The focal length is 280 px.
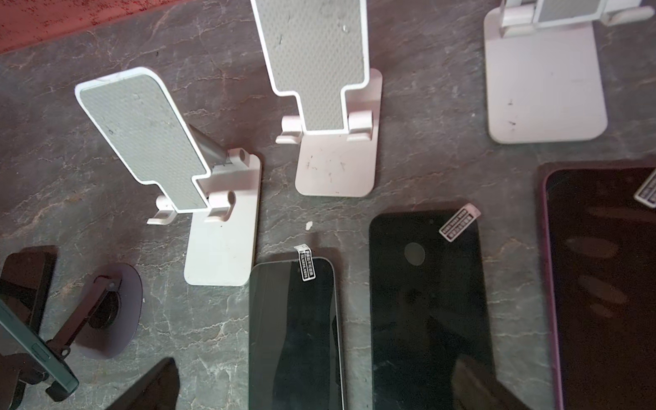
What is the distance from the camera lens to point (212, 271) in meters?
0.234

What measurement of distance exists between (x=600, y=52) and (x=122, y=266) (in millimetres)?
431

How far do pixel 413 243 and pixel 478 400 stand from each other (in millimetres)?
122

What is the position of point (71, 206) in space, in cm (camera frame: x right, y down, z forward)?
(-29.9, 0.2, 31.0)

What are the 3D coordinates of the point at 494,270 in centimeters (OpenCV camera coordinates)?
(10.9, 4.0, 19.1)

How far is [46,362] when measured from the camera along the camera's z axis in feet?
0.606

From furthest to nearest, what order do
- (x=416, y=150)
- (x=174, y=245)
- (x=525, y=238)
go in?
(x=174, y=245)
(x=416, y=150)
(x=525, y=238)

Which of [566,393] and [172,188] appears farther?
[172,188]

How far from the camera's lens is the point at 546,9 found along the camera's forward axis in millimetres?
179

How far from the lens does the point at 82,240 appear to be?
291 millimetres

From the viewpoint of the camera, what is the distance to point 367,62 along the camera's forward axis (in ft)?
0.558

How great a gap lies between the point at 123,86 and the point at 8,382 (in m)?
0.318

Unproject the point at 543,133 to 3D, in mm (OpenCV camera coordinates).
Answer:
(145, -45, 202)

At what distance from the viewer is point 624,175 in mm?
180

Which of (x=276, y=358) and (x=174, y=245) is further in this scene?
(x=174, y=245)

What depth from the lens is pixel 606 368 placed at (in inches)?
6.21

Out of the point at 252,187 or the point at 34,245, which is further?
the point at 34,245

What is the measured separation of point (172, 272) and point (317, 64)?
0.210 m

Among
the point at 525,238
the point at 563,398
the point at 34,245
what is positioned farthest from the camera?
the point at 34,245

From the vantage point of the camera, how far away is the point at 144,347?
236 millimetres

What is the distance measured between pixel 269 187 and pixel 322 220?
6.0 cm

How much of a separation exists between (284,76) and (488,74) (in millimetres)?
155

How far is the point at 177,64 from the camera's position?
1.093ft
